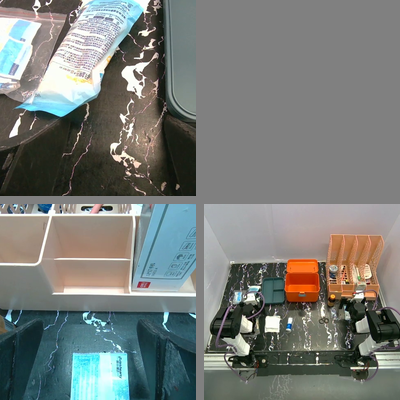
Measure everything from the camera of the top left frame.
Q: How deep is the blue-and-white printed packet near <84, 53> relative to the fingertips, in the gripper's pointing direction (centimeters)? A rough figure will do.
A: Approx. 5 cm.
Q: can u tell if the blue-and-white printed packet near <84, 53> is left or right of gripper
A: Left.
